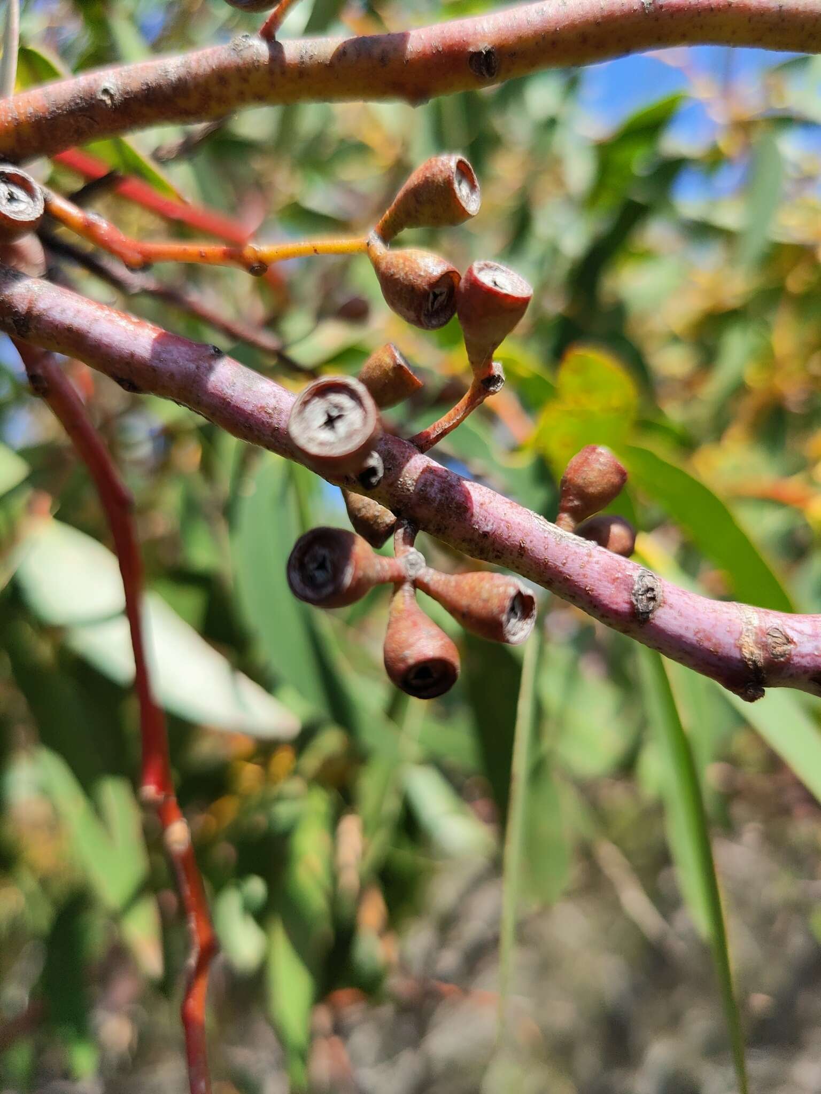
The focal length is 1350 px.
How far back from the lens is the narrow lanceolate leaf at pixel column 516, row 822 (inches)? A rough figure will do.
About 6 inches.
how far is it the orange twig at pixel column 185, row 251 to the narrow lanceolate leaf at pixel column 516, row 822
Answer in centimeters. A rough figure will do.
About 7 centimeters.
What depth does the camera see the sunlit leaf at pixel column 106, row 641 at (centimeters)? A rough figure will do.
About 22 centimeters.
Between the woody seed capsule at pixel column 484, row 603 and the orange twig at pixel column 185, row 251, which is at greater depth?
The orange twig.
